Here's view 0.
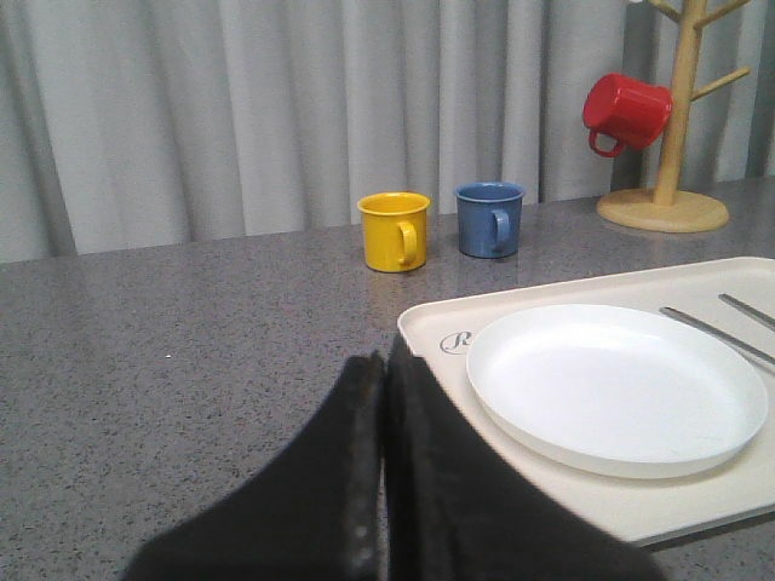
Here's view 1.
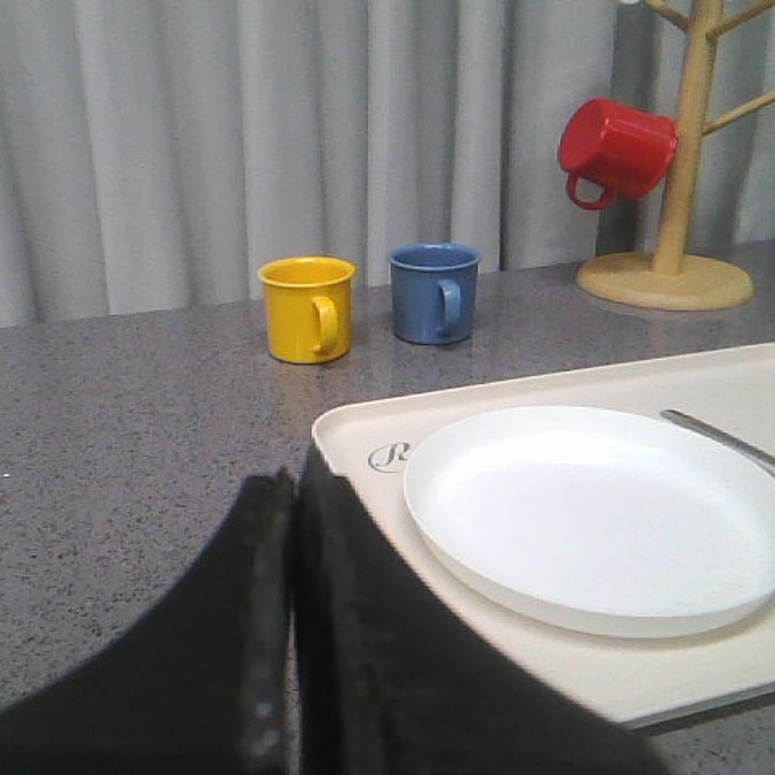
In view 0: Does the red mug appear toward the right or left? right
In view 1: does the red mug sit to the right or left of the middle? right
